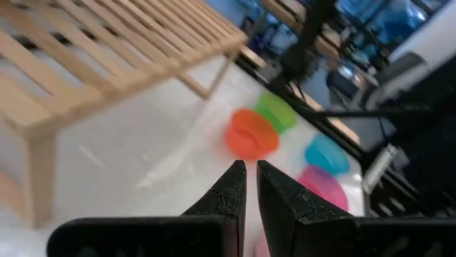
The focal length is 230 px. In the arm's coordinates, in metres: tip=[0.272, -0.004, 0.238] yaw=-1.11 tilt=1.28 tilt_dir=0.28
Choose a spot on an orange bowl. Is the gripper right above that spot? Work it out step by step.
Orange bowl: pixel (251, 135)
Going straight down, the gripper lands: below the picture
Gap right in the picture ≈ 0.162 m
Gap up in the picture ≈ 0.320 m
Picture right, in the arm's axes = (cos(yaw), sin(yaw)) = (cos(-1.11), sin(-1.11)) = (0.445, -0.896)
Picture up, in the arm's axes = (-sin(yaw), cos(yaw)) = (0.896, 0.445)
Move = gap right × picture right + gap up × picture up = 0.162 × (0.445, -0.896) + 0.320 × (0.896, 0.445) = (0.359, -0.003) m
New position = tip + move = (0.272, -0.004) + (0.359, -0.003) = (0.631, -0.007) m
Distance to move = √(0.359² + (-0.003)²) = 0.359 m
Lined up (within 0.02 m)? 0.359 ≥ 0.02, so no
